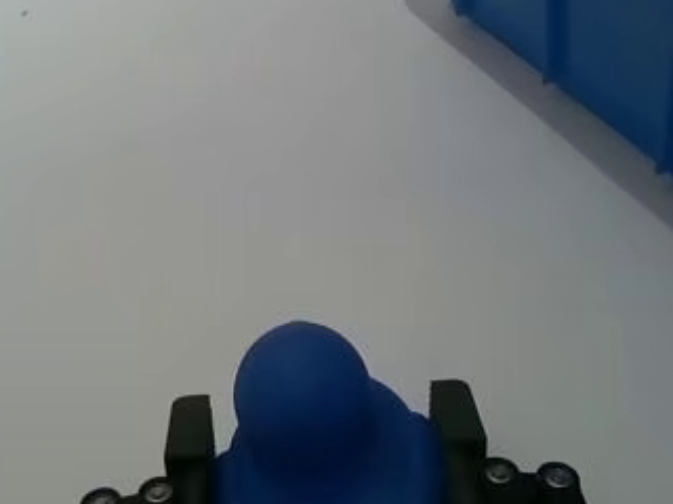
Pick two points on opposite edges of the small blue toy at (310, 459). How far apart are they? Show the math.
True size ≈ 4.4 cm
Edge pixels: (217, 459), (442, 459)
Size in pixels = 442 - 217 = 225 px
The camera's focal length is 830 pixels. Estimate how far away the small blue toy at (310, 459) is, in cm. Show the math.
Depth = focal length · true size / size in pixels = 830 · 4.4 / 225 = 16.2 cm
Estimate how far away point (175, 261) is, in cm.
22.9
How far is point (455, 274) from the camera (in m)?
0.208
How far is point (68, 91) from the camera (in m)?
0.293
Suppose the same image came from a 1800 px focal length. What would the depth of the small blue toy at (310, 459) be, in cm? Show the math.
Depth = focal length · true size / size in pixels = 1800 · 4.4 / 225 = 35.2 cm
